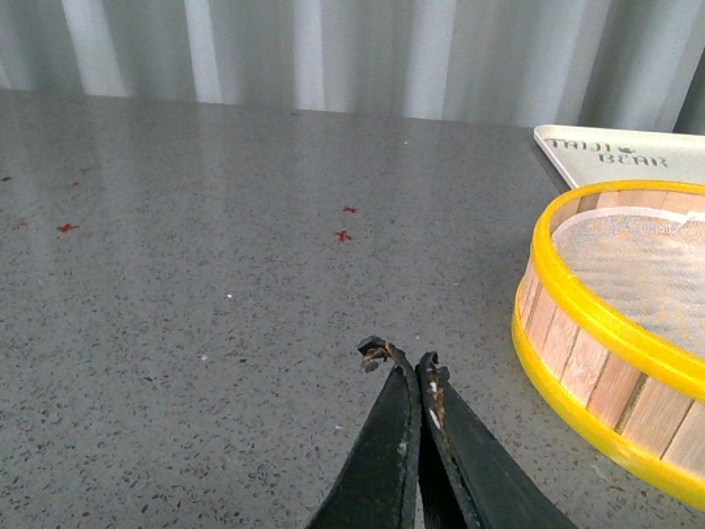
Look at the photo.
Let me know the depth of pixel x=200, y=281. (in cm)
=> Roughly 33.9 cm.
Who is nearer to the camera, pixel x=304, y=288 or pixel x=541, y=443?
=> Pixel x=541, y=443.
Which sits in front relative to the camera, pixel x=189, y=240 or pixel x=537, y=414?
=> Pixel x=537, y=414.
